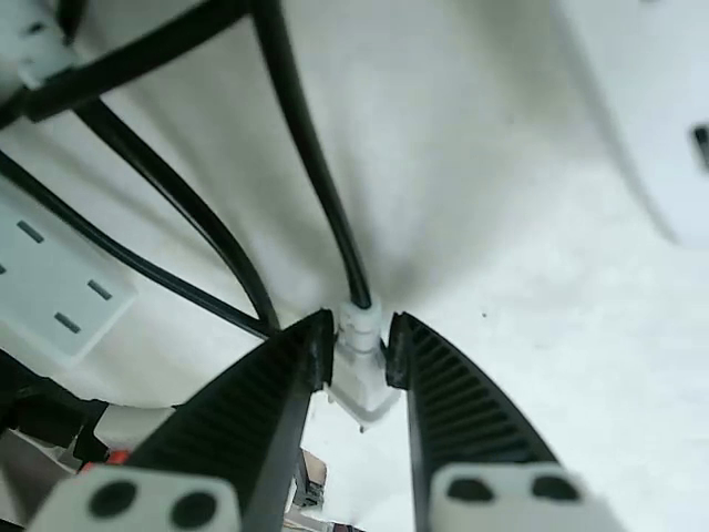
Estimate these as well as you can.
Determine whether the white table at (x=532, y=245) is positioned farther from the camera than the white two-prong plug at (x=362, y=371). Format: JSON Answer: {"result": false}
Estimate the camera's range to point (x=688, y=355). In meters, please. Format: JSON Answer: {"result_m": 0.11}
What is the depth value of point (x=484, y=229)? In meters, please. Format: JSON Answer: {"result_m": 0.10}
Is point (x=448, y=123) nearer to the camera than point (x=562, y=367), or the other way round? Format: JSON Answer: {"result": "point (x=448, y=123)"}
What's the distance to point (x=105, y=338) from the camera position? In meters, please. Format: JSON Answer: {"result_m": 0.19}
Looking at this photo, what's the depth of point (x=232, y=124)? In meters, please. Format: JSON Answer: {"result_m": 0.10}
